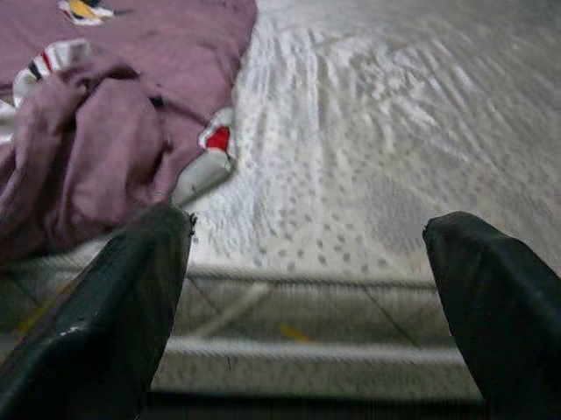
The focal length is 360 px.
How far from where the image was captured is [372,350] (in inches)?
12.77

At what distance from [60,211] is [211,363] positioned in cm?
19.5

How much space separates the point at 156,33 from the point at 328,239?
46.7 centimetres

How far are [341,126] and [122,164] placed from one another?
28.2 centimetres

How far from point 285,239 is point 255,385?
175mm

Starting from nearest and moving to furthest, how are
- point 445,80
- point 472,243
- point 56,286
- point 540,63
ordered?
1. point 472,243
2. point 56,286
3. point 445,80
4. point 540,63

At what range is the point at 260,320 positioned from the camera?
30.9cm

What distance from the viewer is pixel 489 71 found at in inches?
25.26

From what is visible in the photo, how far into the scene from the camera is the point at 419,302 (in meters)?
0.31

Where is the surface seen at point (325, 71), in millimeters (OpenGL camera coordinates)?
(70, 223, -584)

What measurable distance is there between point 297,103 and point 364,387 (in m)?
0.37

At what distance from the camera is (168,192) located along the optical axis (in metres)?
0.33

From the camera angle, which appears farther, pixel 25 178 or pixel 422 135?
pixel 422 135

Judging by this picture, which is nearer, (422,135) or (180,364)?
(180,364)

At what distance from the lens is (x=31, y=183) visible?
0.26 meters

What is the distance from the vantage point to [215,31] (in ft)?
1.96

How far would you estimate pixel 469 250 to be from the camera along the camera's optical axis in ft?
0.26

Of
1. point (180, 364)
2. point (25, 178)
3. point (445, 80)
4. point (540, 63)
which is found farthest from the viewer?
point (540, 63)

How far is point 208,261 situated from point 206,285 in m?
0.02

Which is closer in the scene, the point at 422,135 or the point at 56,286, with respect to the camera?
the point at 56,286

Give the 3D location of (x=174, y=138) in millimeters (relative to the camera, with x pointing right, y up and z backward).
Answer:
(-112, 71, -367)

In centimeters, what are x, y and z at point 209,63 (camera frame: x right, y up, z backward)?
(-10.0, 19.5, -48.0)

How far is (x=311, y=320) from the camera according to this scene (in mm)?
310
